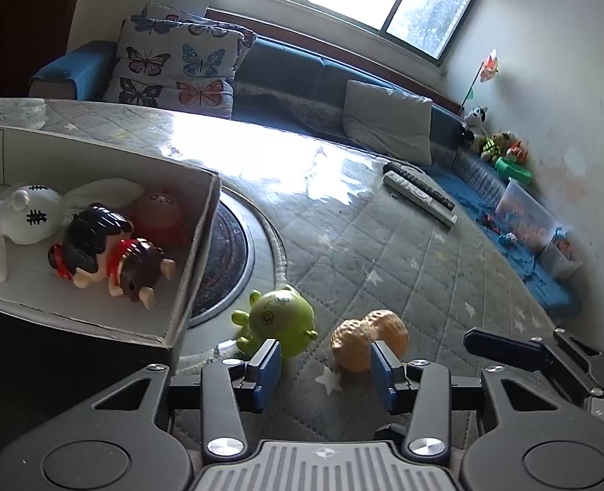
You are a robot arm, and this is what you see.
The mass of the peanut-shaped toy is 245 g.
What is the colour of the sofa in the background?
Blue

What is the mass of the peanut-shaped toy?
245 g

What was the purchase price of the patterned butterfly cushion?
The photo cannot show its price.

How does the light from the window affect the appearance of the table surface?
It produces a bright, glaring reflection on the far part of the table.

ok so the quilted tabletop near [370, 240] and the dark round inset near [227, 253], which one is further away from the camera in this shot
quilted tabletop

